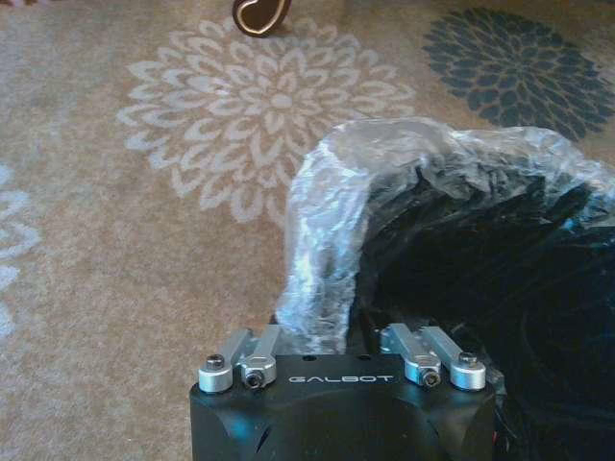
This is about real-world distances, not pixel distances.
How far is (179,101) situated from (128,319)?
1.060 ft

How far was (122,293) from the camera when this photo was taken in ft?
1.330

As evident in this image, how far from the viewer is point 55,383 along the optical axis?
1.166 ft

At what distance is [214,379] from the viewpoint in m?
0.127

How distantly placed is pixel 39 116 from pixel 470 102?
25.80 inches

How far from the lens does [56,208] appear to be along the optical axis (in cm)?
44.0

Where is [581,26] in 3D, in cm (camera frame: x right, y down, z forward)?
(59.8, -46.1, 82.9)

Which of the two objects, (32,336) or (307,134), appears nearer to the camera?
(32,336)

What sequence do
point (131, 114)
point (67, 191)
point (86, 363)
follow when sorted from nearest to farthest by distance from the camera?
point (86, 363) → point (67, 191) → point (131, 114)

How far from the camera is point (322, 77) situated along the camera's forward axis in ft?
2.036

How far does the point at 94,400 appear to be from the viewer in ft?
1.160

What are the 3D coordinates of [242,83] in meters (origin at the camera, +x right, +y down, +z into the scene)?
(-0.104, -0.237, 0.587)

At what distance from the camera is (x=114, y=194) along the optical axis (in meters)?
0.461

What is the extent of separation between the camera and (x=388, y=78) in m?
0.645

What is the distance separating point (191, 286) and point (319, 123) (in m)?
0.307

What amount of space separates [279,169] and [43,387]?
1.161ft

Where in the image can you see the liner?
(327, 221)

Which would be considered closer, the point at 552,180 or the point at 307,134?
the point at 552,180
